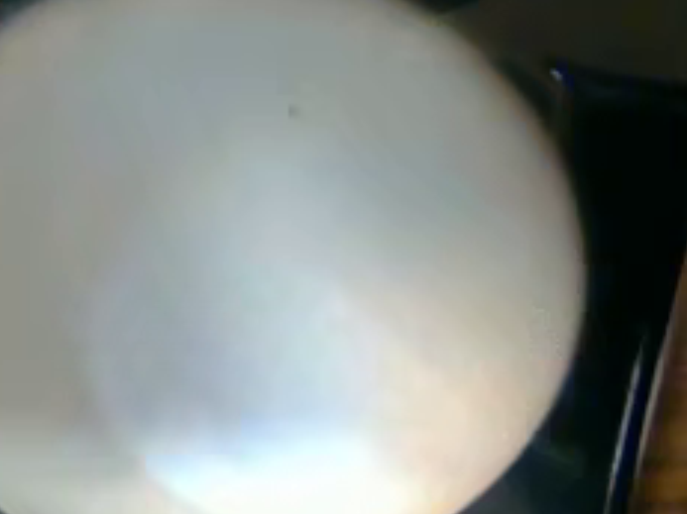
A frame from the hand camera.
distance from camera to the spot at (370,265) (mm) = 75
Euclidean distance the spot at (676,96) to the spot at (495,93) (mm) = 15
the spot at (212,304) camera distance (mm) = 74
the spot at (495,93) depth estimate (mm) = 74
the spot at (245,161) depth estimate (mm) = 71
